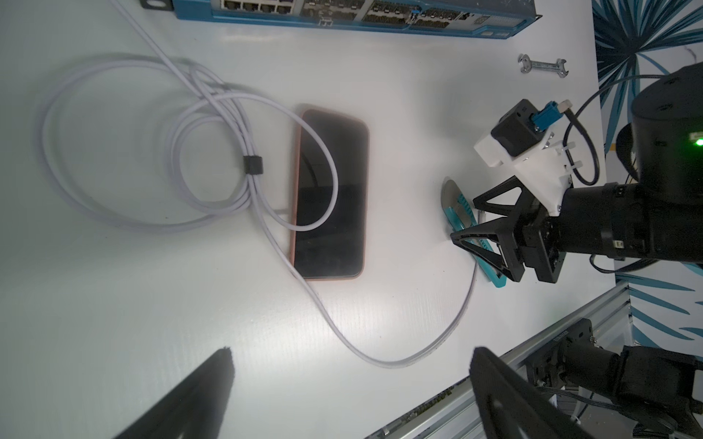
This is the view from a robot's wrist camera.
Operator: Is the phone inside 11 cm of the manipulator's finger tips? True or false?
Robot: False.
